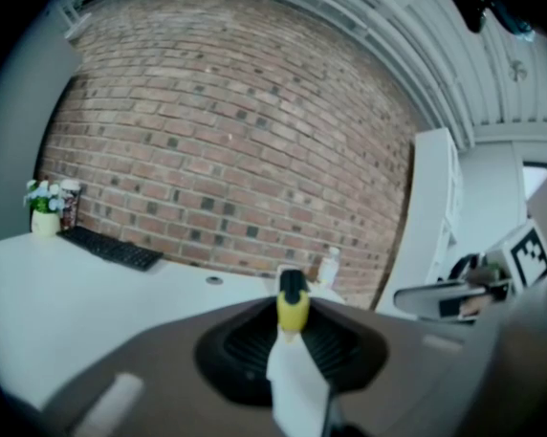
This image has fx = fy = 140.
Q1. Pick the farther one: the point at [324, 177] or the point at [177, 235].
A1. the point at [324, 177]

Q2. What's the distance to the point at [391, 309] from the camera position?
A2. 64.3 centimetres

Q3. Tell me the distance from the camera to the point at [207, 205].
A3. 47.4 centimetres

Q4. Order the point at [393, 164] and the point at [206, 170] by distance to the camera: which is closest?
A4. the point at [206, 170]

Q5. Depth reading at the point at [349, 104]?
A5. 58.9 centimetres

Q6. Estimate the true distance between the point at [324, 177] and the point at [207, 205].
A6. 47.8 centimetres

